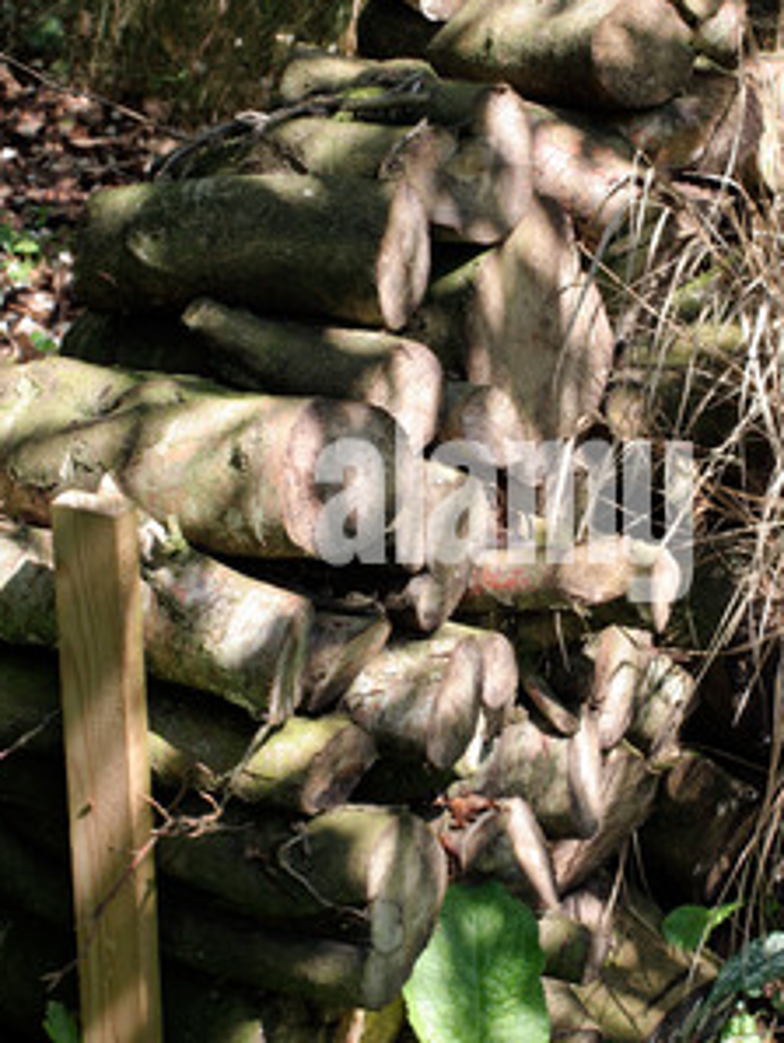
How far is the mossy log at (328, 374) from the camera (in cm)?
229.3
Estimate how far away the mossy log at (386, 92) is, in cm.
257.2
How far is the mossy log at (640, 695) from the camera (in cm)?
283.2
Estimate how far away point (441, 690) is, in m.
2.180
